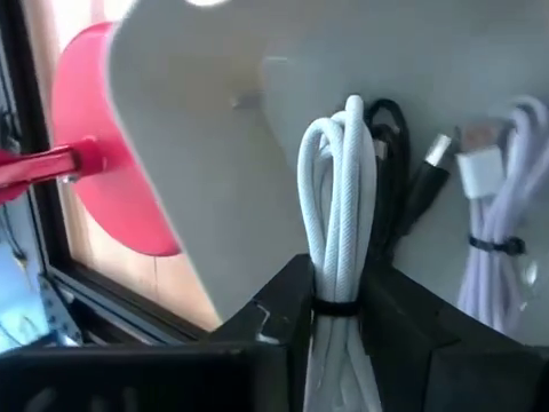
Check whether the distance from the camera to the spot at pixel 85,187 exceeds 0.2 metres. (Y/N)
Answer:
Y.
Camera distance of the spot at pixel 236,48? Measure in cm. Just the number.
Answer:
17.1
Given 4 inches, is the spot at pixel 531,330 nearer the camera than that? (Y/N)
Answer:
N.
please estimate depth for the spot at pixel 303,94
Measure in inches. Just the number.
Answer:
6.9
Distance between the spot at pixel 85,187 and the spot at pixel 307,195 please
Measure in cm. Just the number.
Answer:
21.2
